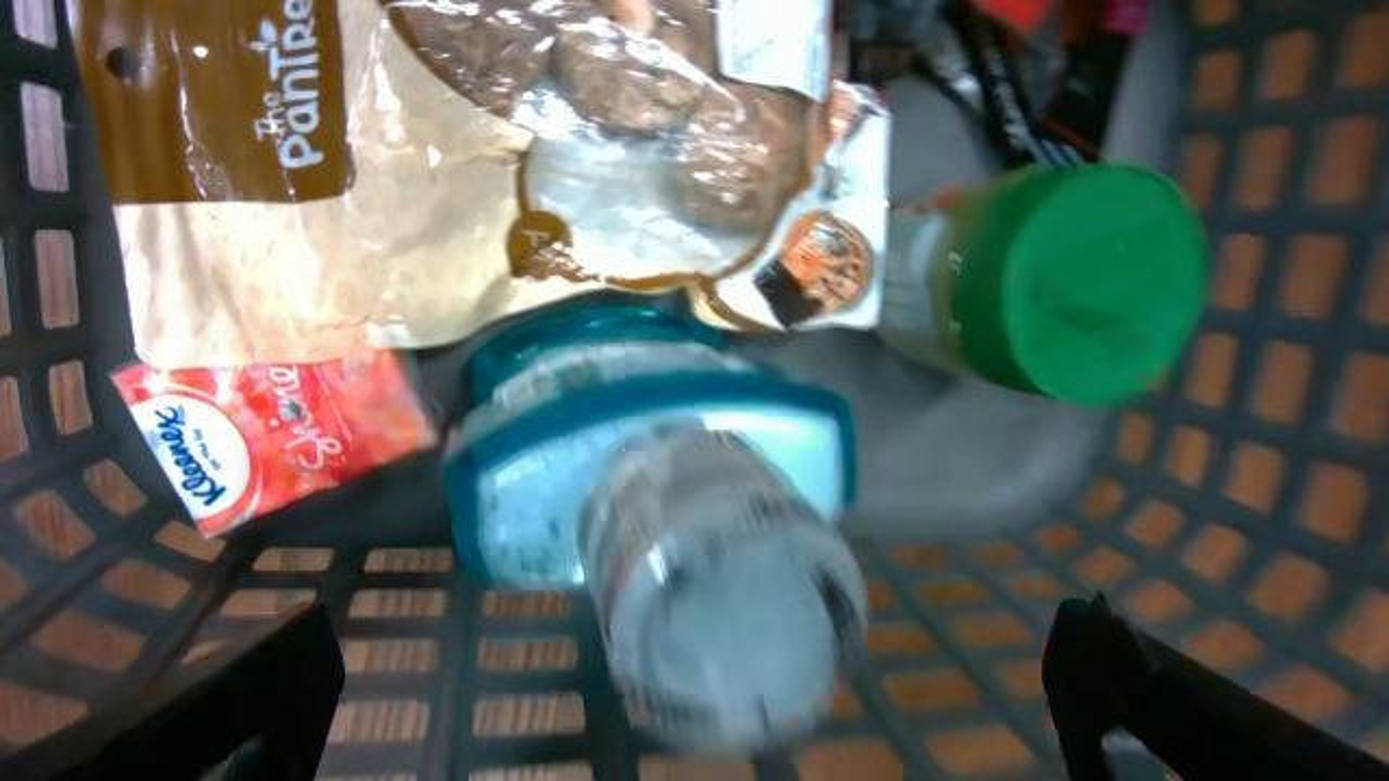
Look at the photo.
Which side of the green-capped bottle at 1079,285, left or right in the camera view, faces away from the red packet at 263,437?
right

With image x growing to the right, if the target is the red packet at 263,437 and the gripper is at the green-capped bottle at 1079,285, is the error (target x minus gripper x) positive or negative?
negative

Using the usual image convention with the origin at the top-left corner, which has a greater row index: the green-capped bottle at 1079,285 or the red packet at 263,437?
the red packet

